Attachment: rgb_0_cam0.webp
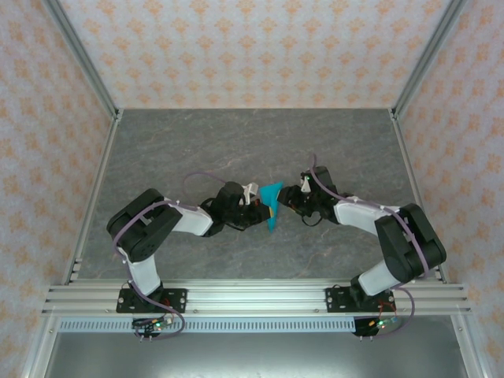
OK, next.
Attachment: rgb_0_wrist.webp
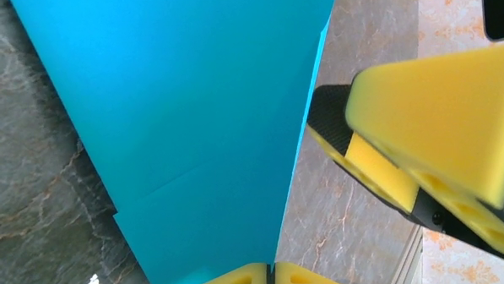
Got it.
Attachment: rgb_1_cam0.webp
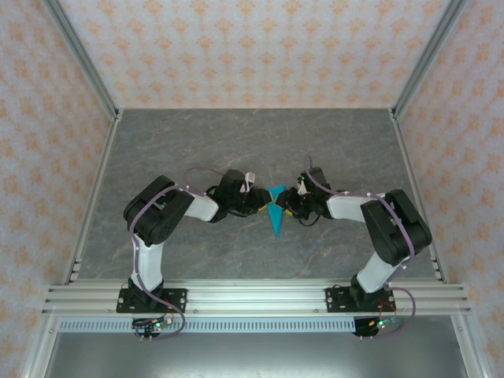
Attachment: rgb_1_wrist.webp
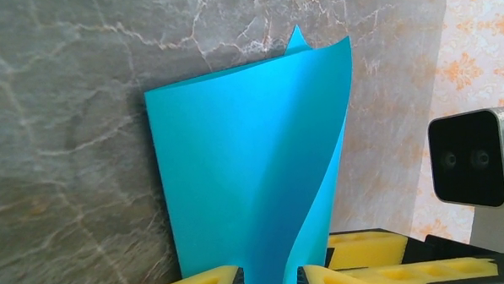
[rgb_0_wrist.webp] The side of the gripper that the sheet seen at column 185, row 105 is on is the left.
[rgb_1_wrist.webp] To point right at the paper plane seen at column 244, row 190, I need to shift 0.8 centimeters to the left and 2.2 centimeters up.
